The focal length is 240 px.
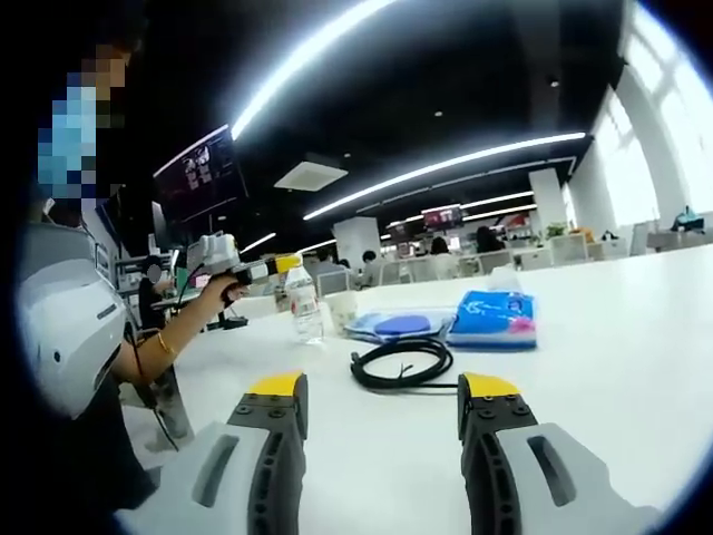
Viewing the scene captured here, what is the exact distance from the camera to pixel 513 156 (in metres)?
3.664

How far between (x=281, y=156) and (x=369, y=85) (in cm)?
180.5

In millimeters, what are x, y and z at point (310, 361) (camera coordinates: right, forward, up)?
(-111, 360, -150)

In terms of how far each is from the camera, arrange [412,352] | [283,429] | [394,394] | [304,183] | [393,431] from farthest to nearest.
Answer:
[304,183] → [412,352] → [394,394] → [393,431] → [283,429]

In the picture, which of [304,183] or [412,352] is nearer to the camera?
[412,352]

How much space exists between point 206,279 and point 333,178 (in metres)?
3.444

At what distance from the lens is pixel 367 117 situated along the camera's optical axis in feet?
8.595

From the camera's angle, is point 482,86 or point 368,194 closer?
point 482,86

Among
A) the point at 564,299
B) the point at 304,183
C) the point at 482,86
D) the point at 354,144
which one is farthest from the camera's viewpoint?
the point at 304,183

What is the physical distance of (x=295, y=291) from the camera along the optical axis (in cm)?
42.5

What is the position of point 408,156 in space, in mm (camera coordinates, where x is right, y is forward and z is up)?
(532, 3738, 1982)

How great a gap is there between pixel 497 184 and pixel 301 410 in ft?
18.333

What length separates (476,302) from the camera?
32.2 cm

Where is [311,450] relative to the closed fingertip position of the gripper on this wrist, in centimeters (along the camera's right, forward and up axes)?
(-6.5, 1.7, -9.1)

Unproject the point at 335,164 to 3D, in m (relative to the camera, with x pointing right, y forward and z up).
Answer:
(-0.678, 3.527, 1.733)

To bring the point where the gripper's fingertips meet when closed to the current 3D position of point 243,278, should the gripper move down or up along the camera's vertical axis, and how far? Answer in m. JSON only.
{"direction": "up", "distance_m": 0.042}

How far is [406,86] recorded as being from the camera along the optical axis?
2.082m

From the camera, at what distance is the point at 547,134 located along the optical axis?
278.2 cm

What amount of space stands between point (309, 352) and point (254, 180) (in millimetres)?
4175

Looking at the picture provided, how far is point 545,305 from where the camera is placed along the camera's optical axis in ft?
1.339

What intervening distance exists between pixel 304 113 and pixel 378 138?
48.13 inches

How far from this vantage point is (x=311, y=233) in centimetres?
523.3

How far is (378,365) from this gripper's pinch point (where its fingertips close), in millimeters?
207

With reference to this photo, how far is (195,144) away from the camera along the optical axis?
28.62 inches

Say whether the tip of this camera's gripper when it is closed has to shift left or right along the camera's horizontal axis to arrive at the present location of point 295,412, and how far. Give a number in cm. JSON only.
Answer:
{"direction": "left", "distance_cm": 4.4}

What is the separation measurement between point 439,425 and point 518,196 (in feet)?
18.076

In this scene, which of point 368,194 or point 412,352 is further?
point 368,194
